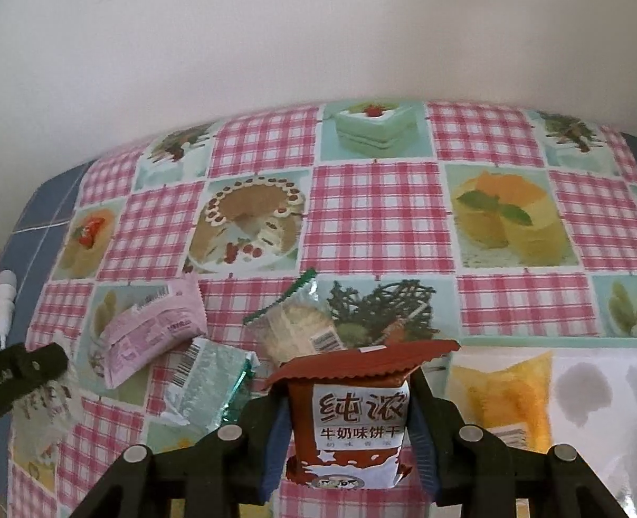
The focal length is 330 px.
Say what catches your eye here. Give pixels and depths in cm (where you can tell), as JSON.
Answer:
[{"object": "pink packet", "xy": [151, 331], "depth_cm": 21.9}, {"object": "white tray", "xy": [631, 352]}, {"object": "brown milk-biscuit packet", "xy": [351, 442], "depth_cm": 9.3}, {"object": "yellow packet", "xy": [510, 395], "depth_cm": 14.3}, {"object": "teal packet", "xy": [209, 384], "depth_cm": 19.7}, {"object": "round biscuit", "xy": [296, 331], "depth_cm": 21.3}]

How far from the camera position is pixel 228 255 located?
0.940 feet

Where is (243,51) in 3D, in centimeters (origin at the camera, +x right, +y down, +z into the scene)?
(-9.8, -25.9, 33.8)

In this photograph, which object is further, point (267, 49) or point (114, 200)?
point (114, 200)

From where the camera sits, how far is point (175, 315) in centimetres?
22.7

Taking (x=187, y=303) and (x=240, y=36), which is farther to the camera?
(x=240, y=36)

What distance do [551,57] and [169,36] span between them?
0.480 meters

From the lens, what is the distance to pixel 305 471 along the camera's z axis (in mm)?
97

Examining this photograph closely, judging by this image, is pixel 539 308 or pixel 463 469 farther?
pixel 539 308

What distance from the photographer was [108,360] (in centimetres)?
21.4

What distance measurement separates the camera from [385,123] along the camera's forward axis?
324 mm

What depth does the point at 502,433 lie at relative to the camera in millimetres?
131

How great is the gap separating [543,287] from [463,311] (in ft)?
0.248

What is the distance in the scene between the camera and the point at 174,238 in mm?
315

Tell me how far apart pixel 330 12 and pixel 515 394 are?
39.5 centimetres

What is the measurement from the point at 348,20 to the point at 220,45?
0.159 meters

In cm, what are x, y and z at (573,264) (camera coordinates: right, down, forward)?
(21.9, 0.0, 21.7)

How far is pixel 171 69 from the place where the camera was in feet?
1.172
